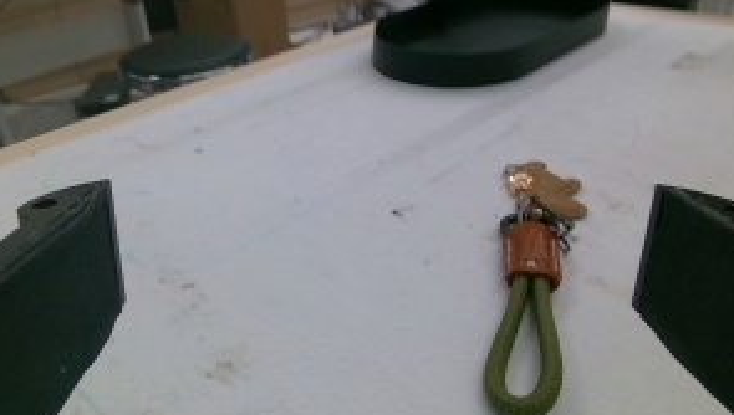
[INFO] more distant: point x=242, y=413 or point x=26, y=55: Point x=26, y=55
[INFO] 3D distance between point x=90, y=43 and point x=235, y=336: 1965 millimeters
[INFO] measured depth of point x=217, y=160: 355 millimeters
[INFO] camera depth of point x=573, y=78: 478 millimeters
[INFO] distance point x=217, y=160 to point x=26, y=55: 1717 millimeters
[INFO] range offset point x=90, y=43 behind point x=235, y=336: 1602 millimeters
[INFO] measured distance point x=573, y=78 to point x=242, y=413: 410 millimeters
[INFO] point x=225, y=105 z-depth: 441 millimeters
